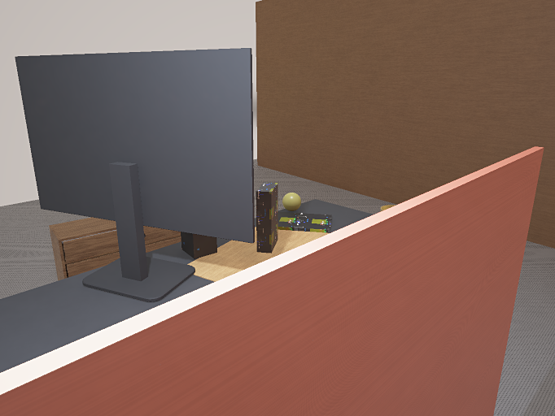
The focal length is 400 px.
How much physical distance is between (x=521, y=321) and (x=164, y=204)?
7.901 feet

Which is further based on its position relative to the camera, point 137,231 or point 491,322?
point 491,322

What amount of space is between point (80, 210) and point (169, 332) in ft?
2.550

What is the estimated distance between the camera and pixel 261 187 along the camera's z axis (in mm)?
1079

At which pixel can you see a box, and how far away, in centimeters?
(267, 217), 106.0 centimeters

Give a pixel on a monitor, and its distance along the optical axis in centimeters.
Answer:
(144, 150), 83.9 centimeters

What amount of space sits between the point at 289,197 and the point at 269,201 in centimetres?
36.8

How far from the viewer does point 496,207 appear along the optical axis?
83.9 centimetres

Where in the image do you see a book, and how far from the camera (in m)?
[303,222], 1.297 m

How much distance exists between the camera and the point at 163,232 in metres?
2.286

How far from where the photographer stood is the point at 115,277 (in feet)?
3.062

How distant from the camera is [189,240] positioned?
3.465ft

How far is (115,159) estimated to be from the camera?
2.871 ft

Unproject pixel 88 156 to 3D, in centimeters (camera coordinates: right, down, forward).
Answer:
(-43.3, -11.8, 90.2)

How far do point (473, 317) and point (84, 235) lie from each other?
1815 mm

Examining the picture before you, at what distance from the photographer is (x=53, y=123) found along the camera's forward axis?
2.994 ft

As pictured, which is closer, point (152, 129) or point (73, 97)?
point (152, 129)

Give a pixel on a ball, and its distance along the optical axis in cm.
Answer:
[291, 201], 140.2 cm

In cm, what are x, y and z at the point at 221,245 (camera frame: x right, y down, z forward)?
(-15.9, 10.7, 113.8)

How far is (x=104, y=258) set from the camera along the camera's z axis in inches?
83.09
